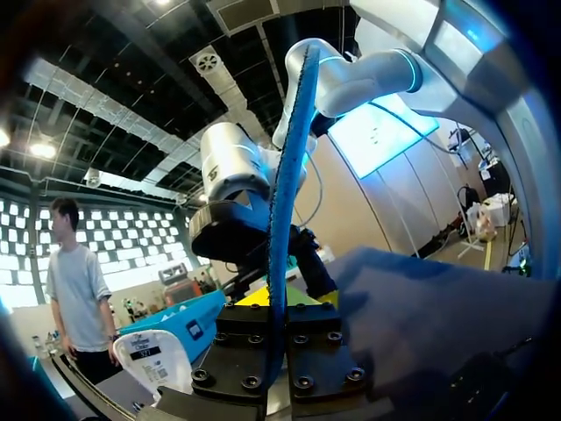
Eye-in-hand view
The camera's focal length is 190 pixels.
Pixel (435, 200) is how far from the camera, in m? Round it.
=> 1.76 m
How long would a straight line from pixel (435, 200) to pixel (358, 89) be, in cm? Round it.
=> 239 cm
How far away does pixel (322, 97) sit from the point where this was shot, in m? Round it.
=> 0.29 m
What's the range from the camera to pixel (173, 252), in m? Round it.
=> 6.57 m
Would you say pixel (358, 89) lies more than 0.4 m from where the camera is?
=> Nope
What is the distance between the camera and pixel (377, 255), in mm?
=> 603 mm
